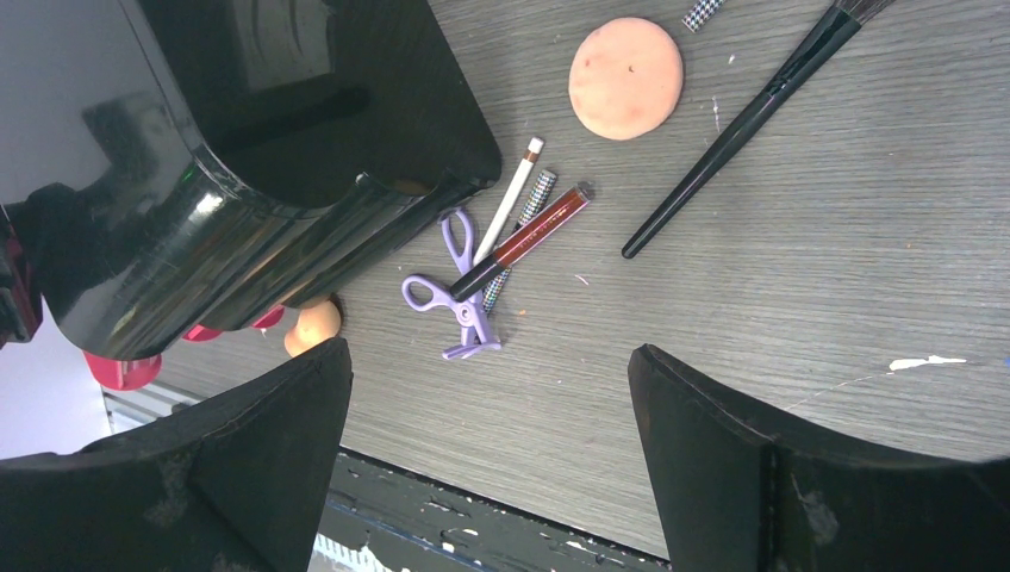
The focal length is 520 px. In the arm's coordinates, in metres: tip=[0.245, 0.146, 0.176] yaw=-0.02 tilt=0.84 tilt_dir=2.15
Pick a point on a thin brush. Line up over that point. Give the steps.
Thin brush: pixel (818, 41)
Spot straight below the gripper: (651, 272)
Offset right in the picture ≈ 0.069 m
Offset up in the picture ≈ 0.108 m
Picture right, in the arm's axes = (cos(yaw), sin(yaw)) = (cos(-0.02), sin(-0.02)) = (1.000, -0.020)
Picture up, in the arm's axes = (-sin(yaw), cos(yaw)) = (0.020, 1.000)
Move = offset right · picture right + offset up · picture up = 0.069 · (1.000, -0.020) + 0.108 · (0.020, 1.000) = (0.071, 0.107) m
New position = tip + move = (0.245, 0.146) + (0.071, 0.107) = (0.316, 0.253) m
Distance to move = √(0.071² + 0.107²) = 0.128 m
Lined up already (within 0.02 m)? 0.128 ≥ 0.02, so no
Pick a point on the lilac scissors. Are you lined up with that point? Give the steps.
Lilac scissors: pixel (478, 340)
Spot straight below the gripper: (651, 272)
Offset right in the picture ≈ -0.111 m
Offset up in the picture ≈ -0.055 m
Picture right, in the arm's axes = (cos(yaw), sin(yaw)) = (cos(-0.02), sin(-0.02)) = (1.000, -0.020)
Picture up, in the arm's axes = (-sin(yaw), cos(yaw)) = (0.020, 1.000)
Move = offset right · picture right + offset up · picture up = -0.111 · (1.000, -0.020) + (-0.055) · (0.020, 1.000) = (-0.112, -0.053) m
New position = tip + move = (0.245, 0.146) + (-0.112, -0.053) = (0.133, 0.093) m
Distance to move = √((-0.112)² + (-0.053)²) = 0.124 m
Lined up (within 0.02 m)? 0.124 ≥ 0.02, so no
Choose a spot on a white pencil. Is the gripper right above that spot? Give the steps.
White pencil: pixel (535, 148)
Spot straight below the gripper: (651, 272)
Offset right in the picture ≈ -0.068 m
Offset up in the picture ≈ 0.069 m
Picture right, in the arm's axes = (cos(yaw), sin(yaw)) = (cos(-0.02), sin(-0.02)) = (1.000, -0.020)
Picture up, in the arm's axes = (-sin(yaw), cos(yaw)) = (0.020, 1.000)
Move = offset right · picture right + offset up · picture up = -0.068 · (1.000, -0.020) + 0.069 · (0.020, 1.000) = (-0.067, 0.070) m
New position = tip + move = (0.245, 0.146) + (-0.067, 0.070) = (0.178, 0.216) m
Distance to move = √((-0.067)² + 0.070²) = 0.097 m
Lined up (within 0.02 m)? 0.097 ≥ 0.02, so no
